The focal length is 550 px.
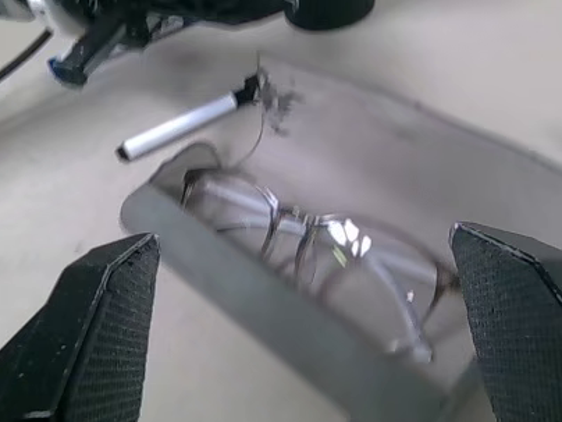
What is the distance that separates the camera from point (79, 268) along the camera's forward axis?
78 millimetres

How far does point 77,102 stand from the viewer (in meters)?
0.35

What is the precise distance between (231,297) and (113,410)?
130 millimetres

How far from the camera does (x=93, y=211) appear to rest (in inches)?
10.95

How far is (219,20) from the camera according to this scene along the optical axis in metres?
0.24

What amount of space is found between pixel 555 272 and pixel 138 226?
184mm

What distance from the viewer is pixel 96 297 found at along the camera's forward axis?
0.07 m

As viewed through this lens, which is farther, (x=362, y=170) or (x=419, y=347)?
(x=362, y=170)

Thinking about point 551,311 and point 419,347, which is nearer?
point 551,311

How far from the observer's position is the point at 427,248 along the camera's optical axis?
0.744 feet

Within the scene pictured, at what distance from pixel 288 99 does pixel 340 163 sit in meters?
0.05

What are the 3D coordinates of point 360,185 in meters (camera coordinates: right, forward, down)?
(0.037, 0.257, -0.012)

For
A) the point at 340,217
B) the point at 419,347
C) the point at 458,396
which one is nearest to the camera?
the point at 458,396

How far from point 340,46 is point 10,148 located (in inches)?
8.34

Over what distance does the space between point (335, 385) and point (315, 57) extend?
0.22 m

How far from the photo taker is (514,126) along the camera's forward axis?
26.7 cm

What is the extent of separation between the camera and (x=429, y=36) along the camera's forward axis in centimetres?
32.9

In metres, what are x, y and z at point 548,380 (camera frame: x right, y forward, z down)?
(0.035, 0.072, 0.022)

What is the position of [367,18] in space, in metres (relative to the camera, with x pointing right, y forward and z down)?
(0.055, 0.355, -0.123)

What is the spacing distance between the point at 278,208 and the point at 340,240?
3.5cm

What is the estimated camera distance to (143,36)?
0.883ft

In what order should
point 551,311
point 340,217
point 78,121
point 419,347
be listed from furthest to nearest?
point 78,121, point 340,217, point 419,347, point 551,311
